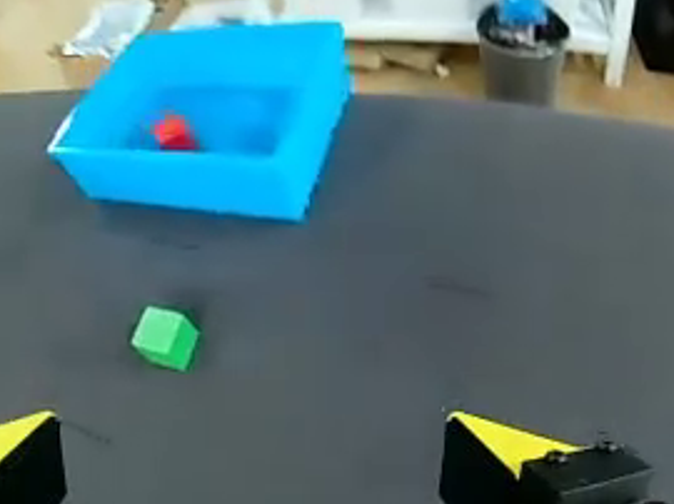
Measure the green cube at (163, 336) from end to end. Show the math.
Actual size ≈ 4.2 cm
Edge pixels: (136, 327), (195, 347)
Size in pixels = sqrt((195 - 136)^2 + (347 - 327)^2) = 62 px
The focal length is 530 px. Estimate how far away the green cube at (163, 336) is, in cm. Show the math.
Distance from the camera = focal length * actual size / size in pixels = 530 * 4.2 / 62 = 35.9 cm
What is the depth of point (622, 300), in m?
0.283
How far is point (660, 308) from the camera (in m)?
0.270
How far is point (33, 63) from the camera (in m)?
2.413
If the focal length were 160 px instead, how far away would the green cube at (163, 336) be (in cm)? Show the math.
Distance from the camera = focal length * actual size / size in pixels = 160 * 4.2 / 62 = 10.8 cm
